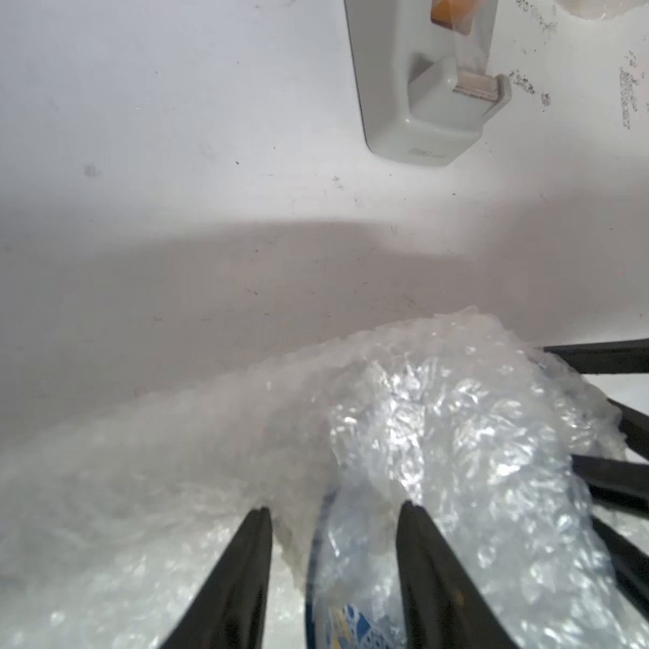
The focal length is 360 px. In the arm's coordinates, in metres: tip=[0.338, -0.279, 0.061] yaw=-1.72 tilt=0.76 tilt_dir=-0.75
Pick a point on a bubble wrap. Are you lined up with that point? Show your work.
Bubble wrap: pixel (57, 542)
Going straight down, the gripper lands at: (276, 478)
Error right in the image: about -0.066 m
Error up in the image: about -0.009 m
Image right, in the arm's axes = (cos(yaw), sin(yaw)) = (cos(-1.72), sin(-1.72)) = (-0.149, -0.989)
Image up, in the arm's axes = (-sin(yaw), cos(yaw)) = (0.989, -0.149)
Move = error right * image right + error up * image up = -0.066 * (-0.149, -0.989) + (-0.009) * (0.989, -0.149) = (0.001, 0.067) m
Goal = tip + move = (0.338, -0.279) + (0.001, 0.067) = (0.339, -0.212) m
Distance to move = sqrt(0.001^2 + 0.067^2) = 0.067 m
Lined up (within 0.02 m)? 0.067 >= 0.02, so no
